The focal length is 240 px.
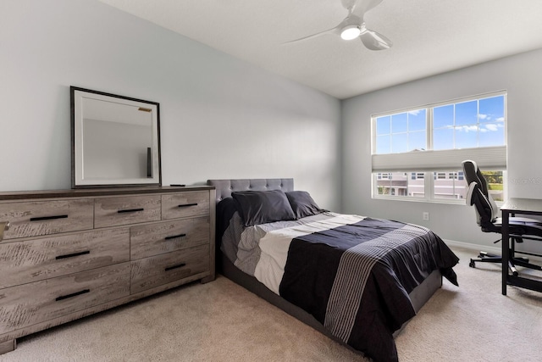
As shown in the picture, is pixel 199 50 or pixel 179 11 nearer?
pixel 179 11

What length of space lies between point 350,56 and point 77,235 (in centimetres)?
339

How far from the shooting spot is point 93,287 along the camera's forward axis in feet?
5.79

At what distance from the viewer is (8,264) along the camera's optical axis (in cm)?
147

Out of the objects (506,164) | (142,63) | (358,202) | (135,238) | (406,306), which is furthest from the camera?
(358,202)

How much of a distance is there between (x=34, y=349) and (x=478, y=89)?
17.3 feet

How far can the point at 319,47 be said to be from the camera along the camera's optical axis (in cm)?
289

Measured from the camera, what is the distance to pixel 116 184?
7.38 feet

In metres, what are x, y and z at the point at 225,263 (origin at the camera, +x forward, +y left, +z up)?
(2.56, 0.47, -0.86)

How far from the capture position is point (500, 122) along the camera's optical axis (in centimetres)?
332

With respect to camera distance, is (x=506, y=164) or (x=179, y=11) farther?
(x=506, y=164)

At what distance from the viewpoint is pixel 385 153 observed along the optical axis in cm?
441

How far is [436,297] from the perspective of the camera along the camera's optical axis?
214 centimetres

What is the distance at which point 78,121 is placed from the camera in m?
2.07

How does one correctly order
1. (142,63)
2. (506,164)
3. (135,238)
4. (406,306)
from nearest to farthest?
(406,306) < (135,238) < (142,63) < (506,164)

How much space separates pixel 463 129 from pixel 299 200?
2.74m

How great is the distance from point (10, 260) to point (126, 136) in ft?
4.15

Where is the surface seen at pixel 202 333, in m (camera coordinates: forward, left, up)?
(1.65, 0.46, -1.03)

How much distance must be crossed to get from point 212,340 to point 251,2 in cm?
267

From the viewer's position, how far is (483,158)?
11.2ft

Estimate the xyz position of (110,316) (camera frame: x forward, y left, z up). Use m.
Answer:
(1.84, 1.21, -1.02)

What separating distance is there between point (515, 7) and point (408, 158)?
224 cm
